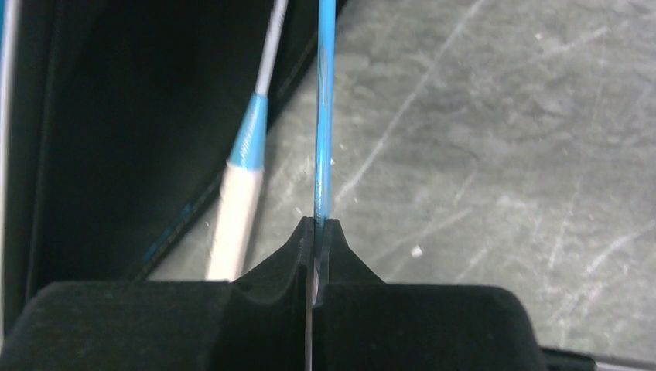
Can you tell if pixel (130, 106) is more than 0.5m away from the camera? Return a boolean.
False
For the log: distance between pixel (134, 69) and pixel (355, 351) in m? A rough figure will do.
0.26m
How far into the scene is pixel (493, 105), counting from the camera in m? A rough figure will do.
0.25m
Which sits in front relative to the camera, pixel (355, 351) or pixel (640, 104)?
Pixel (355, 351)
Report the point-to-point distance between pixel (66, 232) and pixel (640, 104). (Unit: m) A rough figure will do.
0.45m
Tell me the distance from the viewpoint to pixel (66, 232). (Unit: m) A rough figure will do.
0.26m
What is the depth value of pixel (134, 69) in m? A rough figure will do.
0.23m
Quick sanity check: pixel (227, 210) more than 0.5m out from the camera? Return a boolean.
False
